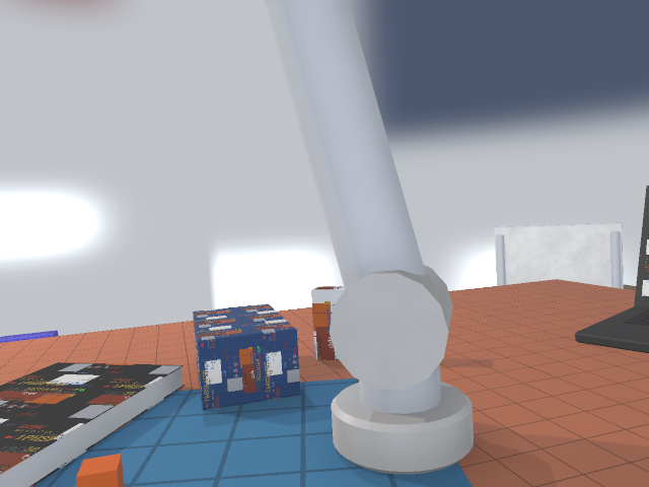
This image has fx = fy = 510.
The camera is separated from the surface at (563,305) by 86 centimeters.
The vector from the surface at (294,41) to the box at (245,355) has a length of 29 centimeters.
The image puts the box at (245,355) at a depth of 49 centimeters.
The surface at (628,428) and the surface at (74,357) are 67 centimeters apart.
